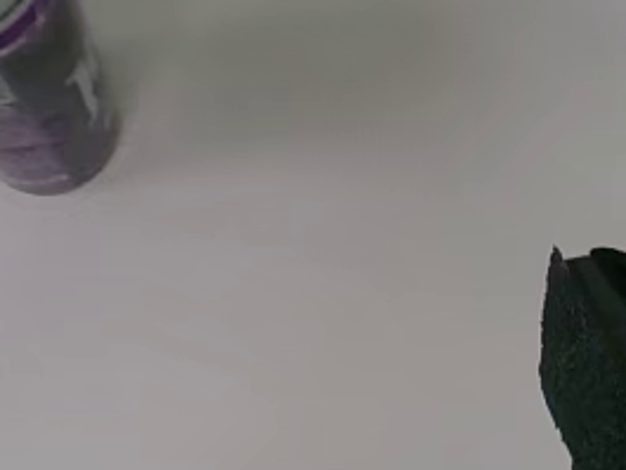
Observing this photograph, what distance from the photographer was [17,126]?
0.906ft

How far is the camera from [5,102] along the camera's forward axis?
0.26 m

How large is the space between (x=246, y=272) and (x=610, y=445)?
27.7 centimetres

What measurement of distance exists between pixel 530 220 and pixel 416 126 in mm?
61

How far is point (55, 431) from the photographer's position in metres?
0.35

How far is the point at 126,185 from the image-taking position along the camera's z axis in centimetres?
36.9

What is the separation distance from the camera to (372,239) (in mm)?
375

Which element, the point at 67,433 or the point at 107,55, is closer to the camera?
the point at 67,433

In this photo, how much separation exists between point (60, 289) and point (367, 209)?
125 millimetres

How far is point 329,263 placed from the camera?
372 mm

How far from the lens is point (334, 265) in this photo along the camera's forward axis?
37.2 centimetres

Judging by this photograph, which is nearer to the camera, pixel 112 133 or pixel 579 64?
pixel 112 133

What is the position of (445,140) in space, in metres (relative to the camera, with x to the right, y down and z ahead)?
(0.055, -0.039, 0.387)

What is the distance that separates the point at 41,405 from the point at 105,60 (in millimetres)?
140

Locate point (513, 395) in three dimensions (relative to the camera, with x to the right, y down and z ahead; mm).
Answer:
(79, 63, 370)

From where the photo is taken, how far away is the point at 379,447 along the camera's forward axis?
360 mm

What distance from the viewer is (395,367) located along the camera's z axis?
367mm

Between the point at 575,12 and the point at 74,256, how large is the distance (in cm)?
23.6

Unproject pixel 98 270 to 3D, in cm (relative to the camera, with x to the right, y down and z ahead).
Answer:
(-8.4, 1.4, 36.1)

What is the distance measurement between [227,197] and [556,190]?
136 millimetres
